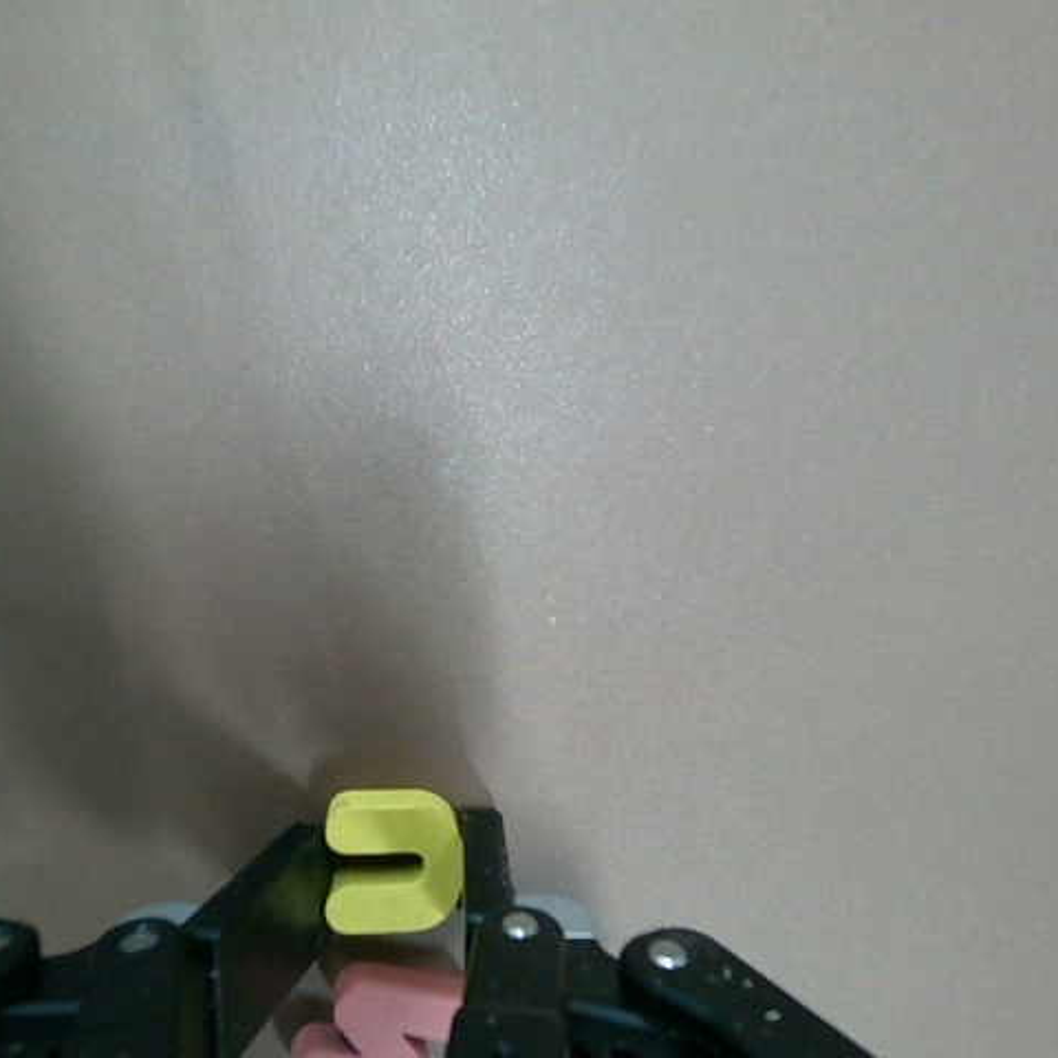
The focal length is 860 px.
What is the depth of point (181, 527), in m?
0.15
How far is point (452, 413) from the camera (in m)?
0.15
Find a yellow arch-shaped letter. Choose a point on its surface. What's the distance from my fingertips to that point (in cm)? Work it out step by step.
Where the fingertips would meet: at (385, 861), depth: about 16.4 cm
Yellow arch-shaped letter: at (439, 860), depth: about 14.3 cm
Ahead = object depth - fingertip depth = 14.3 - 16.4 = -2.1 cm
Right of the fingertips: about 1.0 cm
Down from the fingertips: about -0.8 cm
Distance = sqrt(ahead^2 + right^2 + down^2) = sqrt((-2.1)^2 + 1.0^2 + (-0.8)^2) = 2.5 cm
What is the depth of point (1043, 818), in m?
0.17
